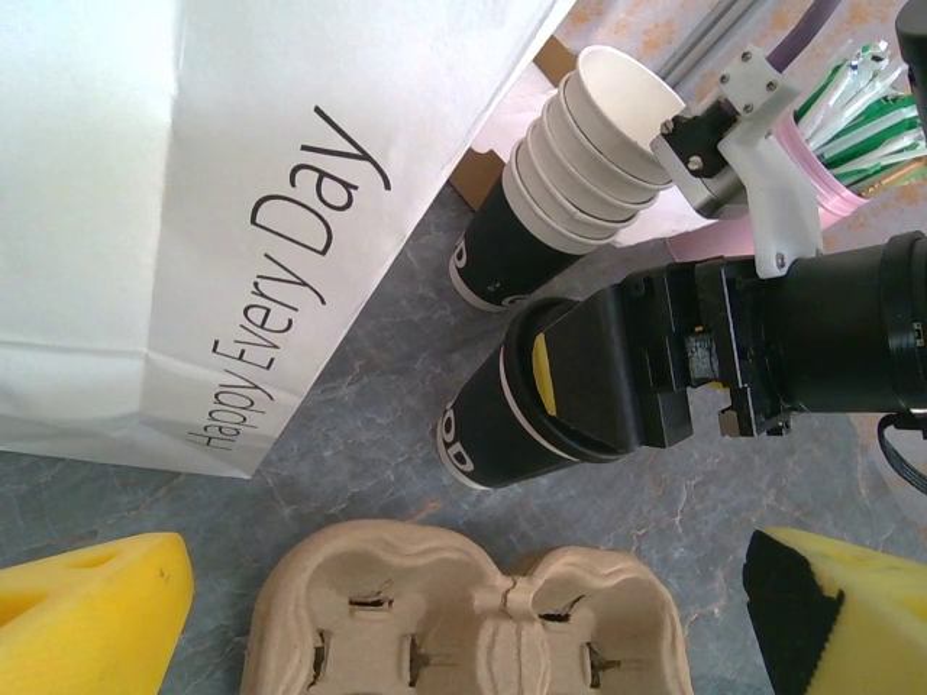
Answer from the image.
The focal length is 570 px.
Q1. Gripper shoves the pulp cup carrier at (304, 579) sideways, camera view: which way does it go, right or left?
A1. left

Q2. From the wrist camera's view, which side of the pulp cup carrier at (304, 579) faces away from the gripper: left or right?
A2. left

